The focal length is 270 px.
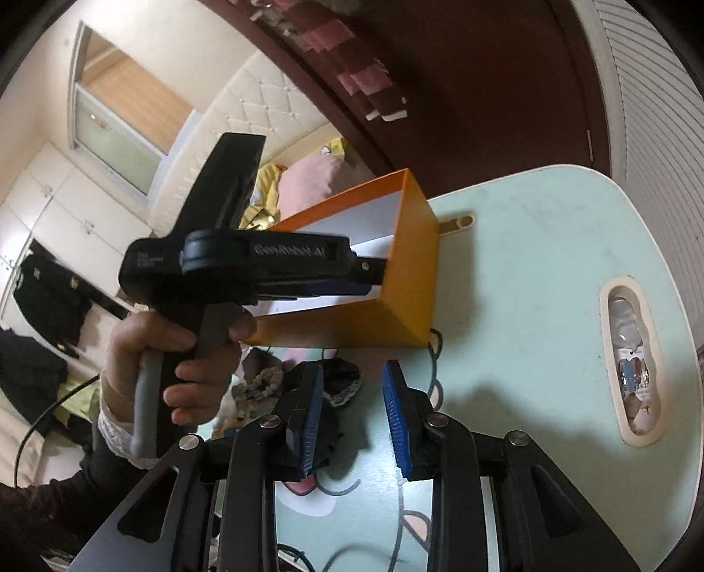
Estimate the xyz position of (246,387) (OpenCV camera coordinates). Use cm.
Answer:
(-8.9, 7.6, 21.0)

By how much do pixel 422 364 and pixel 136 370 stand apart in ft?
0.612

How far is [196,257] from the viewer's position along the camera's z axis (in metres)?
0.106

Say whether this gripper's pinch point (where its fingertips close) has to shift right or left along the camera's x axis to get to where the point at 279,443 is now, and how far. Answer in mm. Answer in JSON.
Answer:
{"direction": "left", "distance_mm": 23}

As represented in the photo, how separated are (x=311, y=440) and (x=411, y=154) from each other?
880 millimetres

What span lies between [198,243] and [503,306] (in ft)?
0.608

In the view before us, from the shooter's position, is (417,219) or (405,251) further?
(417,219)

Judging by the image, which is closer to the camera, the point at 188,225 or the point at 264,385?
the point at 188,225

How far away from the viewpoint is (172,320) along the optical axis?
4.92 inches

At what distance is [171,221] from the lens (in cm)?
156.7

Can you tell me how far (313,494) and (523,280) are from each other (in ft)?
0.733

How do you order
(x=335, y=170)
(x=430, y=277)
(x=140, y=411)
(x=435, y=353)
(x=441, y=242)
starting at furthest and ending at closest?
1. (x=335, y=170)
2. (x=441, y=242)
3. (x=430, y=277)
4. (x=435, y=353)
5. (x=140, y=411)

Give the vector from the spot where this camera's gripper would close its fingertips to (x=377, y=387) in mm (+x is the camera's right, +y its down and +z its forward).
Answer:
(18, 30, 64)

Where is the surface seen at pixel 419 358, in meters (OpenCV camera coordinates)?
(0.048, 0.043, 0.187)

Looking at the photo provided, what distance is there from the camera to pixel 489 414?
13.6 cm

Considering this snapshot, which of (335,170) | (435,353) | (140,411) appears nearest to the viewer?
(140,411)

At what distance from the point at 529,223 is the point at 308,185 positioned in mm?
679

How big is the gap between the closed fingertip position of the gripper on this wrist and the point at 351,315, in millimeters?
44

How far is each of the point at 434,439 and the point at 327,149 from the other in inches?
35.54

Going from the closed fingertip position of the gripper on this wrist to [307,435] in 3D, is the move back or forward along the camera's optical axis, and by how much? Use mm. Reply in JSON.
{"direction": "back", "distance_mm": 51}

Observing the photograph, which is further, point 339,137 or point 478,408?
point 339,137

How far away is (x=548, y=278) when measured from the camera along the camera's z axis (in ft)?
0.500

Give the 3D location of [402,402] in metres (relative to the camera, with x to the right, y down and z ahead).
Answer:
(0.018, 0.037, 0.089)

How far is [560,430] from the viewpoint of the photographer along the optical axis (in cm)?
10.3

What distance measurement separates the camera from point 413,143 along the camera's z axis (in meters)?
0.726

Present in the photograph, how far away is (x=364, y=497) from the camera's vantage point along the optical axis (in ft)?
0.482

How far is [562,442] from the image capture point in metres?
0.098
